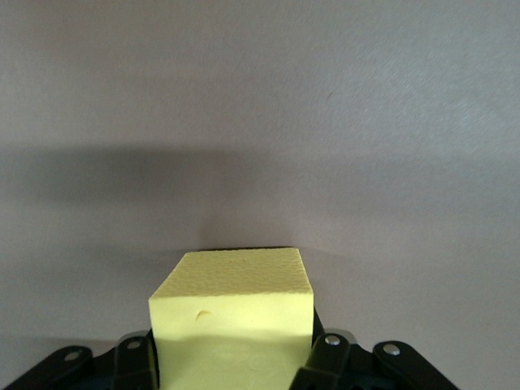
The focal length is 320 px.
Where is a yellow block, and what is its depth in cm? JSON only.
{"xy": [231, 312], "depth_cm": 10.9}
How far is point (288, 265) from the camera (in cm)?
14.1
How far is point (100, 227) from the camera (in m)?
0.178
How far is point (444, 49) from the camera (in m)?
0.154
